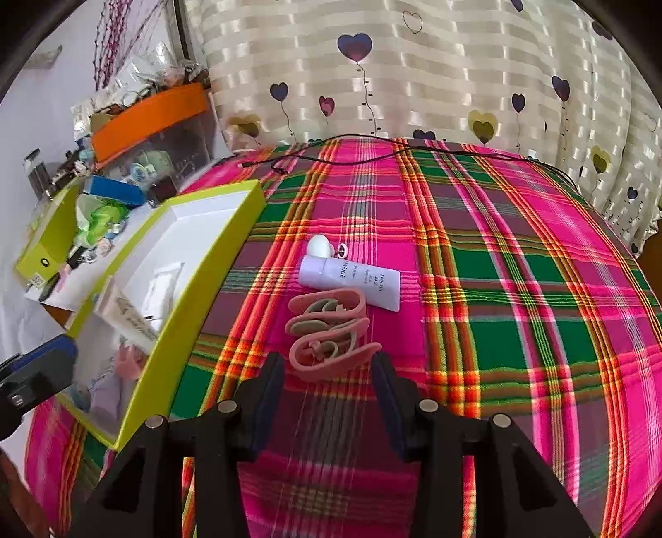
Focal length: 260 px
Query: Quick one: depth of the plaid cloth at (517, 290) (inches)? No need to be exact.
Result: 6 in.
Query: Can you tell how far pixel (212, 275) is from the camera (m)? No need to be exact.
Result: 0.18 m.
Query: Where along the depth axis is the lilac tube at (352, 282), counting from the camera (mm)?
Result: 163 mm.
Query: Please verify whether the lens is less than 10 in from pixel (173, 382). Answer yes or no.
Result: Yes.
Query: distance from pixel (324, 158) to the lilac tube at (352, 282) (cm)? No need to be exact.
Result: 30 cm.
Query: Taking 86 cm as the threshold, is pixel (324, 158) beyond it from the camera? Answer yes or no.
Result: No.
